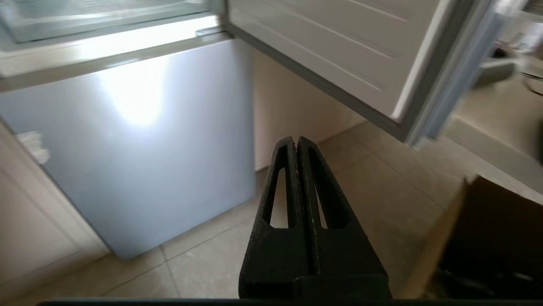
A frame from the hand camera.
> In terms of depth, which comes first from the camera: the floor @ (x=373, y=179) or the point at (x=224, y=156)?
The point at (x=224, y=156)
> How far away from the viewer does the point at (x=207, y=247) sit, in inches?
~44.8 in
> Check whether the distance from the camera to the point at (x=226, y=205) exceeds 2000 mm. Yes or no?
No
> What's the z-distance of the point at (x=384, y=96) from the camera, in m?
~0.447 m
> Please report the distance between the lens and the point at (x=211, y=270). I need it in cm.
~107.2 cm
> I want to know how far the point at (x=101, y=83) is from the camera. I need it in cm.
~63.0 cm
